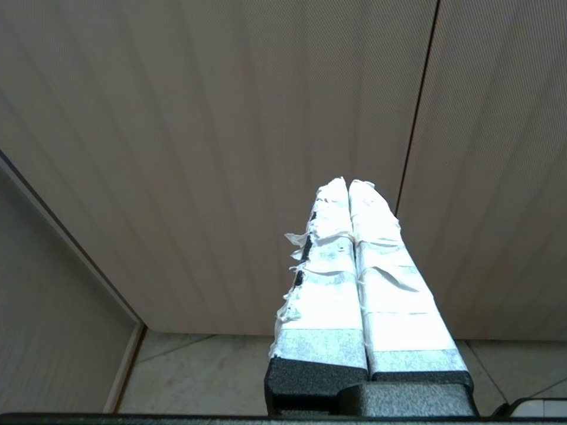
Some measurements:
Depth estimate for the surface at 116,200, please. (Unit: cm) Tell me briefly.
Roughly 46.5 cm.

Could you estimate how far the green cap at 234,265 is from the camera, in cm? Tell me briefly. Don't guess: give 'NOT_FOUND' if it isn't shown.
NOT_FOUND

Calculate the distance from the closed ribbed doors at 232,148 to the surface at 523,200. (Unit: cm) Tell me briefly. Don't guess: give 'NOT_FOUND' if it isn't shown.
Close to 31.6 cm.

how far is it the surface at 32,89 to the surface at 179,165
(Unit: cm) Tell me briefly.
Straight line: 13.8 cm.

